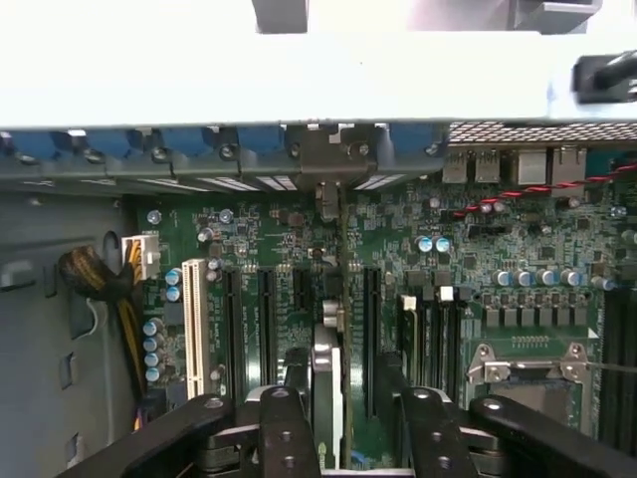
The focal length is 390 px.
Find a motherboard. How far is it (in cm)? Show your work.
Location: (483, 293)
Opposite edges: (145, 350), (616, 282)
Apparent size = √((616 − 145)² + (350 − 282)²) = 476 px
True size ≈ 27.5 cm
Depth = focal length × true size / apparent size = 390 × 27.5 / 476 = 22.5 cm
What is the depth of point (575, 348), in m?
0.234
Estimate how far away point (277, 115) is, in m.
0.077
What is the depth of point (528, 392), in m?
0.234
